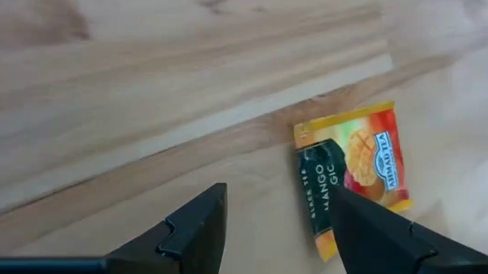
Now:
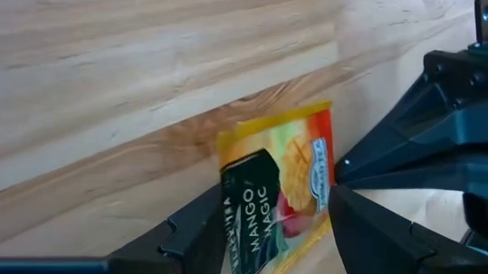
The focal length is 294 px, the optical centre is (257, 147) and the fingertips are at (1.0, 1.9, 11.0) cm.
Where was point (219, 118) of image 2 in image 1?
[305, 108]
